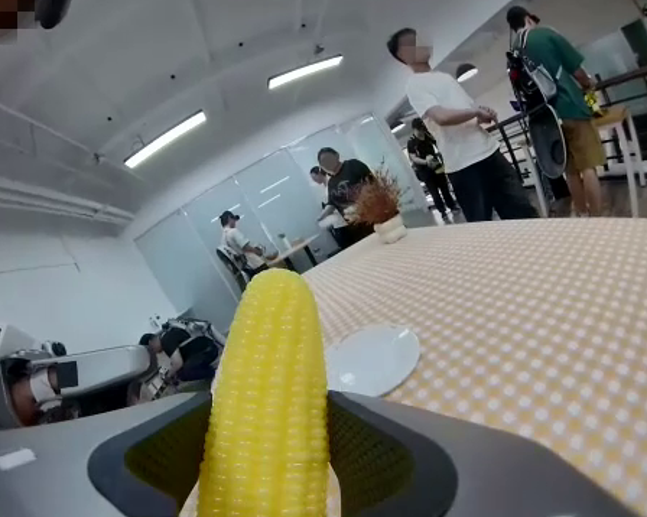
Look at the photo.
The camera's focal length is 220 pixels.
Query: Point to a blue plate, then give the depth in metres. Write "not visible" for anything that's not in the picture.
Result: not visible
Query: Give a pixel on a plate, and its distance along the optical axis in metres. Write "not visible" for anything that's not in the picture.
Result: <371, 360>, 0.28 m
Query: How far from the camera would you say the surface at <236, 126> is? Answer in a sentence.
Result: Along the camera's viewing axis, the surface at <236, 126> is 3.33 m out.
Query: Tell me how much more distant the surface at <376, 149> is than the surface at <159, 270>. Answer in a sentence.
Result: Relative to the camera, the surface at <376, 149> is deeper than the surface at <159, 270> by 1.12 m.
